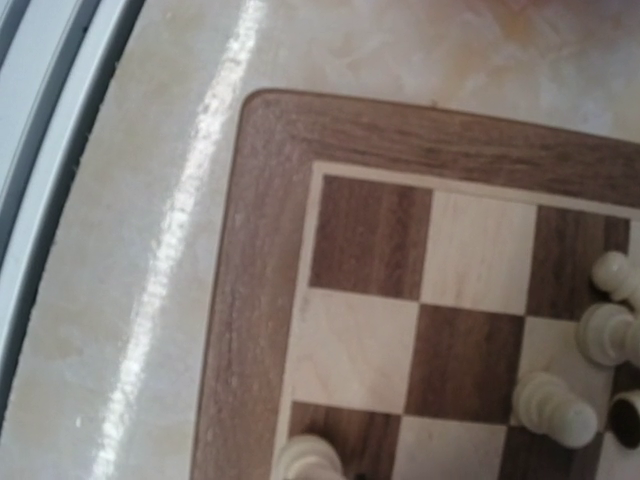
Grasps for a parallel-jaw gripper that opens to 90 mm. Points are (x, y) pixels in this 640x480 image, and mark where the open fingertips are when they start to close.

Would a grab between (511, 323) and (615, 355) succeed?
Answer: No

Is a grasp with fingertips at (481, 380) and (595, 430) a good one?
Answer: Yes

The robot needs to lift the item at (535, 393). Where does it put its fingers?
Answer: [[458, 369], [617, 429]]

